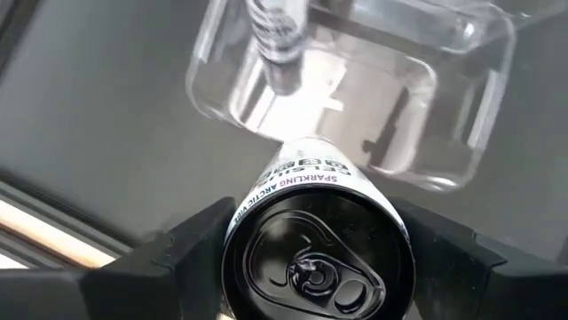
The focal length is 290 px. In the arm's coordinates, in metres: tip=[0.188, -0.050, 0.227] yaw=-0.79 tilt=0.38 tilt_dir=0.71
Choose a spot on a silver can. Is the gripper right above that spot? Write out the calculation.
Silver can: at (317, 252)
Spot straight below the gripper: (313, 213)
Error right in the picture ≈ -0.001 m
Error up in the picture ≈ -0.008 m
Picture right, in the arm's axes = (cos(yaw), sin(yaw)) = (cos(-0.79), sin(-0.79)) = (0.704, -0.710)
Picture up, in the arm's axes = (-sin(yaw), cos(yaw)) = (0.710, 0.704)
Move = error right × picture right + error up × picture up = -0.001 × (0.704, -0.710) + (-0.008) × (0.710, 0.704) = (-0.006, -0.005) m
Target = tip + move = (0.188, -0.050) + (-0.006, -0.005) = (0.182, -0.055) m
Length of the move = √((-0.006)² + (-0.005)²) = 0.008 m
Lined up (within 0.02 m)? 0.008 < 0.02, so yes
